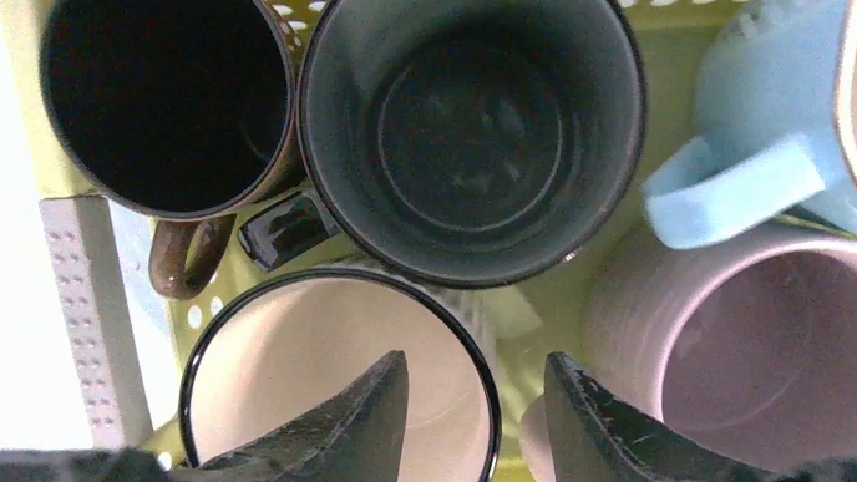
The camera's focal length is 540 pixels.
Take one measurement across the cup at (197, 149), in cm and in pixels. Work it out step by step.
Physical size ≈ 5.9 cm
Endpoints: (66, 149), (298, 149)
Size in pixels = 298 - 66 = 232 px
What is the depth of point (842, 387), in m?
0.202
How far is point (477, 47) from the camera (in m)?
0.205
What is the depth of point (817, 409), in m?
0.210
